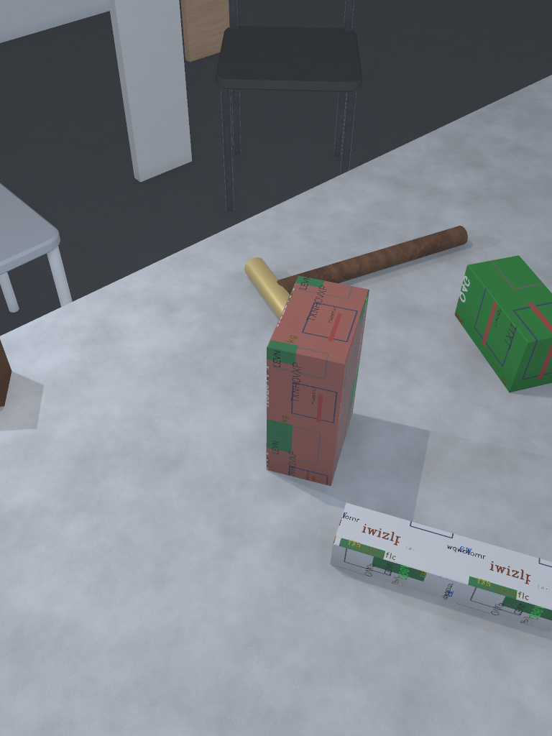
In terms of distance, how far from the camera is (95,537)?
633 mm

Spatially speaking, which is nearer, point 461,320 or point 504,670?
point 504,670

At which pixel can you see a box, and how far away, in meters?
(313, 377), 0.575 meters

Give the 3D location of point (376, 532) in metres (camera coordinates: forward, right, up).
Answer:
(0.599, 0.084, -0.138)

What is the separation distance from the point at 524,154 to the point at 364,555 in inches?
30.47

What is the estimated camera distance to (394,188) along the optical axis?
3.388 ft

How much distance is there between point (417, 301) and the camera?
860 mm

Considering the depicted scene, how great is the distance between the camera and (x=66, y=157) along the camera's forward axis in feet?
8.783

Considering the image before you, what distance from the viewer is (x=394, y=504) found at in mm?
660

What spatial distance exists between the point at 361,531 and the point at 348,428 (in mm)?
145

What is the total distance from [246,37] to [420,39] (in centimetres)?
149.7

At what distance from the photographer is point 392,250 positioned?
888 mm

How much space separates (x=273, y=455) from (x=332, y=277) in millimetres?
281

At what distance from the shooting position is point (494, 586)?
0.567 meters

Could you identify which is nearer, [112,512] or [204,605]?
[204,605]

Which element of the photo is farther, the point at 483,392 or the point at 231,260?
the point at 231,260

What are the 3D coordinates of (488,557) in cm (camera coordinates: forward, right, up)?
(58.4, 17.4, -15.5)

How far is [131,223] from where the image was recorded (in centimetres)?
238.6
